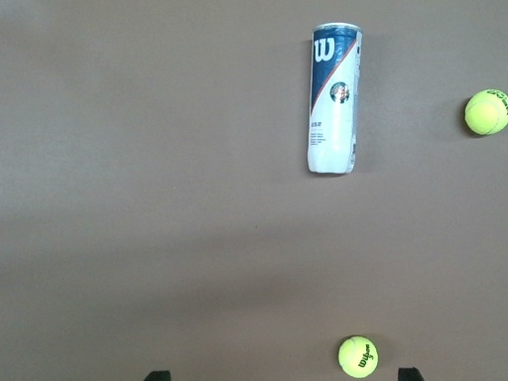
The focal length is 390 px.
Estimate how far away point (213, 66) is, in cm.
62.4
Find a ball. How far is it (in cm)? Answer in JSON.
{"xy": [488, 109], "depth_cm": 57.4}
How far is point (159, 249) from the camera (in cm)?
68.5
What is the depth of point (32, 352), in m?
0.731
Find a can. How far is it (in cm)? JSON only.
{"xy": [335, 40], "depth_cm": 54.2}
